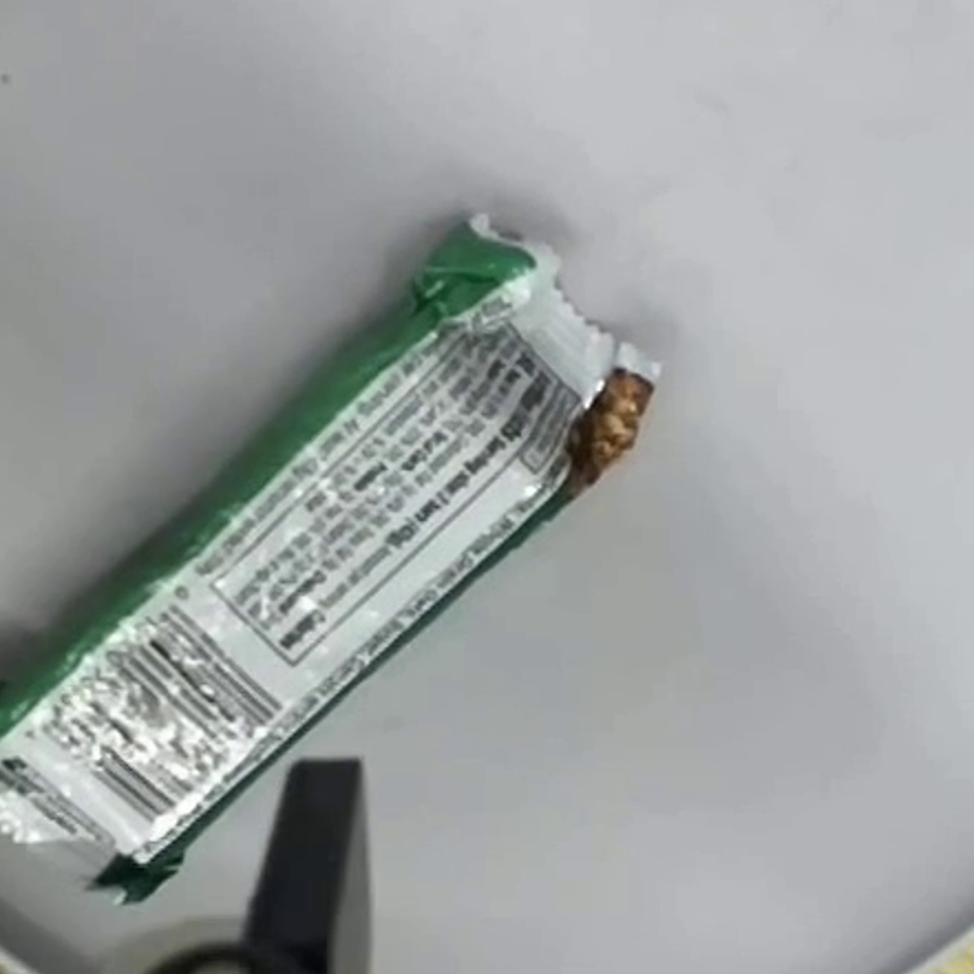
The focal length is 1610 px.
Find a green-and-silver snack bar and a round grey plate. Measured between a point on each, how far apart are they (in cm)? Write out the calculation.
Green-and-silver snack bar: pixel (451, 431), depth ≈ 25.1 cm
Round grey plate: pixel (126, 93), depth ≈ 25.4 cm
Gap in the image plane ≈ 7.4 cm
Depth gap = 25.4 - 25.1 = 0.3 cm
Distance = √(gap in the image plane² + depth gap²) = √(7.4² + 0.3²) = 7.4 cm
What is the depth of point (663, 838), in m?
0.31
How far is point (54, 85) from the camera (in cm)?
25.2
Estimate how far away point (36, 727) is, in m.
0.27
